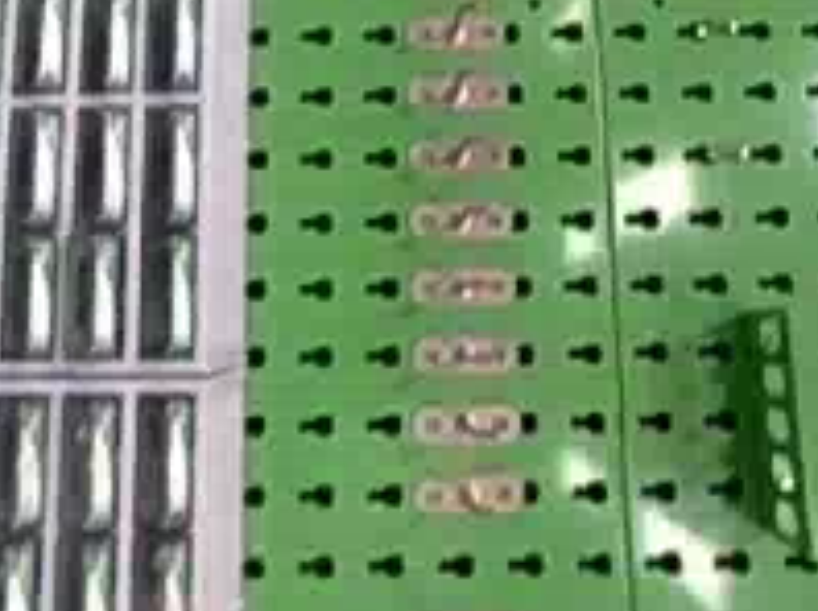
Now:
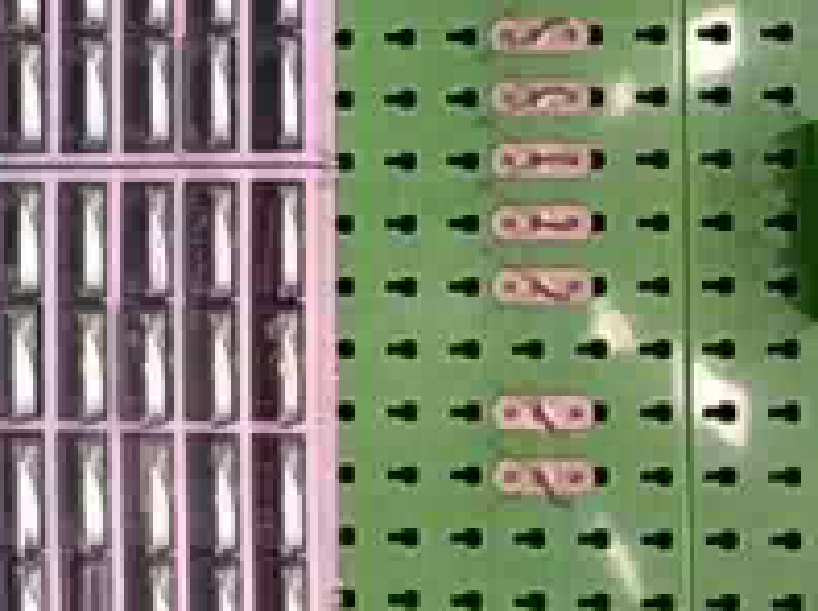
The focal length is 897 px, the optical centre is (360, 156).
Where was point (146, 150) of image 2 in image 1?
[24, 359]
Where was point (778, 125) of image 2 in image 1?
[712, 316]
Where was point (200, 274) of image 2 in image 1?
[77, 500]
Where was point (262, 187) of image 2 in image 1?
[149, 401]
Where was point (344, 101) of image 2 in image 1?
[256, 290]
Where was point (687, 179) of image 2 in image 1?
[621, 374]
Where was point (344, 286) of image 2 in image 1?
[254, 497]
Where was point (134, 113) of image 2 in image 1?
[12, 318]
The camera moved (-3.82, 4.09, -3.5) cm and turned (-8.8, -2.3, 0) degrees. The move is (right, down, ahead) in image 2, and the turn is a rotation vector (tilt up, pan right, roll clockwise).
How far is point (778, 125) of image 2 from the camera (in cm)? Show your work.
Match in image 1: (712, 316)
Lens distortion: small
Without the rotation = (712, 316) rotated by (8.8, 2.3, 0) degrees = (748, 178)
Shift in y = 178 - 125 = 53 px
Pixels from centre = 178 - 156 = 22 px
Depth = (focal length * move down - pixels from centre * move ahead) / shift = (897 * 4.09 - 22 * (-3.5)) / 53 = (3668.73 - (-77)) / 53 = 3745.73 / 53 = 70.7 cm
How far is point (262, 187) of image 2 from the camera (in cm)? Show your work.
Match in image 1: (149, 401)
Lens distortion: small
Without the rotation = (149, 401) rotated by (8.8, 2.3, 0) degrees = (192, 256)
Shift in x = 192 - 262 = -70 px
Pixels from centre = 192 - 360 = -168 px
Depth = (focal length * move right - pixels from centre * move ahead) / shift = (897 * (-3.82) - (-168) * (-3.5)) / (-70) = (-3426.54 - 588) / (-70) = -4014.54 / (-70) = 57.4 cm
